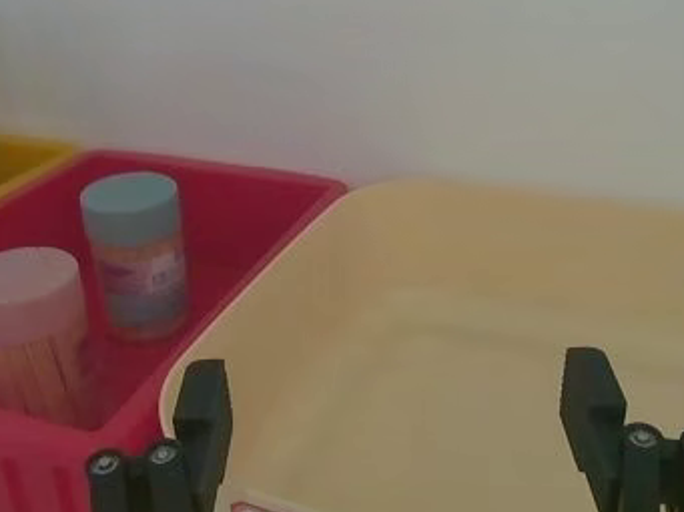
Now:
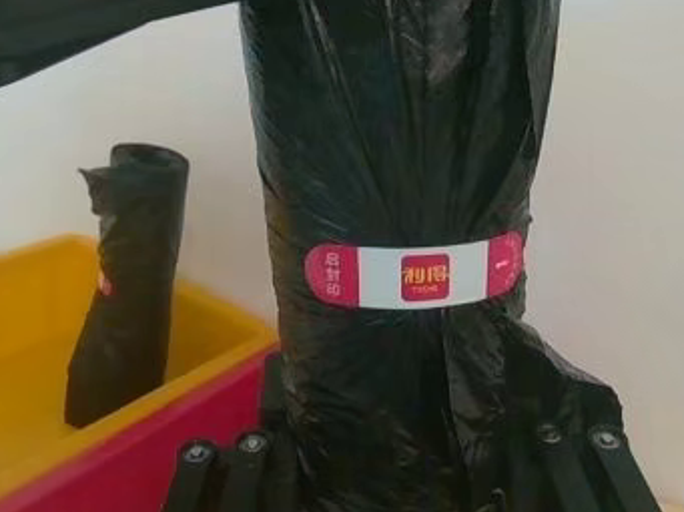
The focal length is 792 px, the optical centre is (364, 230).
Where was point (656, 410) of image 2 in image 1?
[395, 107]
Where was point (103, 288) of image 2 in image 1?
out of view
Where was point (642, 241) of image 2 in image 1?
out of view
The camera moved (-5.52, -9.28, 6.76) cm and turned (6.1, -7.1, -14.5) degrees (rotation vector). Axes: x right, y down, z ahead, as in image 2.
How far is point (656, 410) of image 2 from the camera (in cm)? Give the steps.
In image 1: (395, 107)
Lens distortion: small
With the camera's turn undone = (395, 107) rotated by (-6.1, 7.1, 14.5) degrees = (512, 214)
Disparity in y = 214 - 410 = -196 px
Pixels from centre = 214 - 230 = -16 px
Depth = (focal length * move down - pixels from centre * move ahead) / disparity = (792 * (-9.28) - (-16) * 6.76) / (-196) = (-7349.76 - (-108.16)) / (-196) = -7241.6 / (-196) = 36.9 cm
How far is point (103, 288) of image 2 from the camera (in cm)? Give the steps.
In image 1: out of view, so can't triangulate
Estimated depth: about 42.3 cm
